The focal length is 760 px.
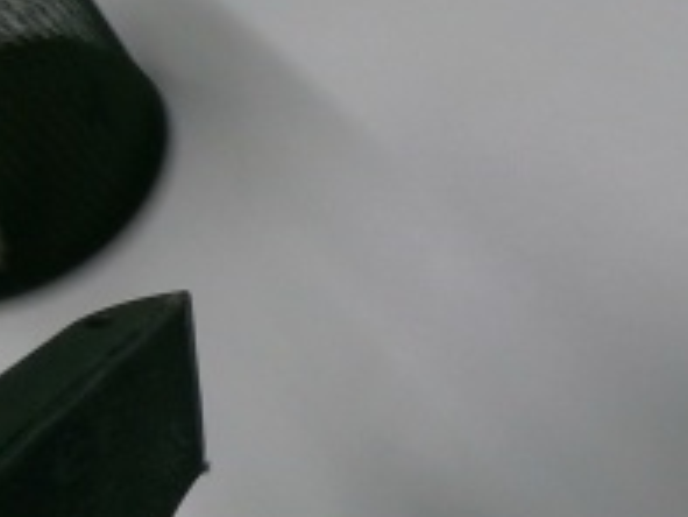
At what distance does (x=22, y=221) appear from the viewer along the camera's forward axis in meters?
0.19

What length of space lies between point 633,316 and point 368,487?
7.1cm

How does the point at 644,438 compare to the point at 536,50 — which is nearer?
the point at 644,438

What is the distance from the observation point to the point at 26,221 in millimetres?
191

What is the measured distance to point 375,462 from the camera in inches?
6.52

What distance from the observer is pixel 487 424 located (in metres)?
0.16

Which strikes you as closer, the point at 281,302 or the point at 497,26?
the point at 281,302

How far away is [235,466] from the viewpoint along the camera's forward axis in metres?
0.17

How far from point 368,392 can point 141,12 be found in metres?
0.14

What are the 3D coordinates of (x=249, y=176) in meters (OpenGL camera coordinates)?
(-0.023, 0.022, -0.208)

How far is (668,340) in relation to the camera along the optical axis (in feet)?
0.53

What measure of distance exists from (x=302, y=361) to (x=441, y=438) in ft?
0.12

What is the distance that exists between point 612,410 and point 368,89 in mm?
110

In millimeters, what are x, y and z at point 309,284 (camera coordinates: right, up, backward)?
(-8, -6, -189)

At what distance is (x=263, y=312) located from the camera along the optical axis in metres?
0.19

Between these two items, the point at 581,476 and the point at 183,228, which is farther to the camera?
the point at 183,228

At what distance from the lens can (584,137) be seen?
19.1 centimetres

